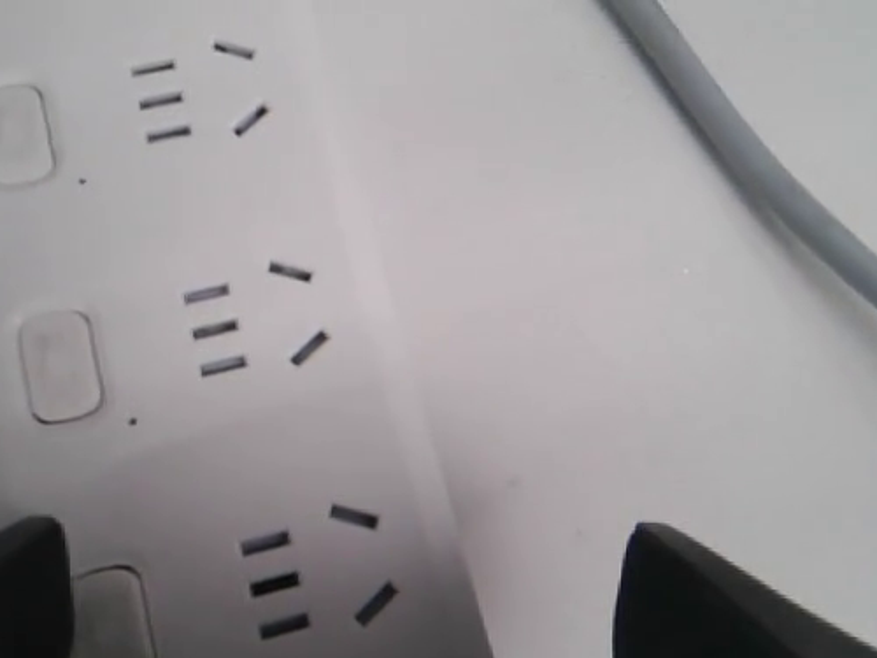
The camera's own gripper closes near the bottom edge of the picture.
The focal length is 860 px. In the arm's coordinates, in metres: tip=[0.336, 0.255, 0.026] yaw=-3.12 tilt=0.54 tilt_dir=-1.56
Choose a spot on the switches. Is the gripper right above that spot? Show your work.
Switches: pixel (111, 632)
Going straight down, the gripper lands at: (342, 620)
Error right in the picture ≈ -0.035 m
Error up in the picture ≈ -0.002 m
Picture right, in the arm's axes = (cos(yaw), sin(yaw)) = (cos(-3.12), sin(-3.12)) = (-1.000, -0.022)
Picture up, in the arm's axes = (-sin(yaw), cos(yaw)) = (0.022, -1.000)
Move = error right × picture right + error up × picture up = -0.035 × (-1.000, -0.022) + (-0.002) × (0.022, -1.000) = (0.035, 0.003) m
Target = tip + move = (0.336, 0.255) + (0.035, 0.003) = (0.371, 0.258) m
Length of the move = √(0.035² + 0.003²) = 0.035 m
Lined up (within 0.02 m)? 0.035 ≥ 0.02, so no
